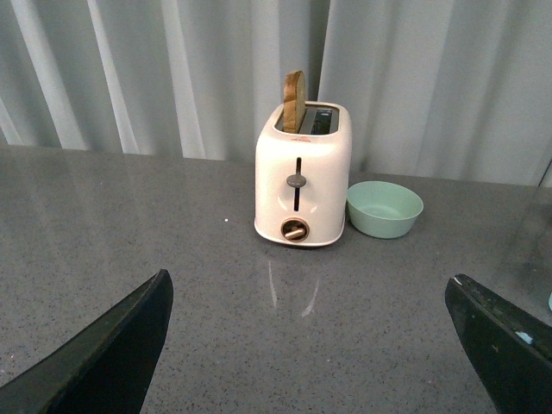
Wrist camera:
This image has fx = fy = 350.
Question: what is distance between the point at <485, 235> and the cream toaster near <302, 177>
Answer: 33.5 cm.

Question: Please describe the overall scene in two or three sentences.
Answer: A cream-coloured toaster with a slice of bread protruding from its top stands on a dark grey speckled surface, beside a mint-green bowl. A pale curtain hangs in the background. Two dark gripper fingers extend into view from the lower corners.

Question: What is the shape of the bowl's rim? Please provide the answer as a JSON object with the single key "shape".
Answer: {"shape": "round"}

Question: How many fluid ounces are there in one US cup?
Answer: Eight fluid ounces.

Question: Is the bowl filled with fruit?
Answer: No, the bowl appears to be empty.

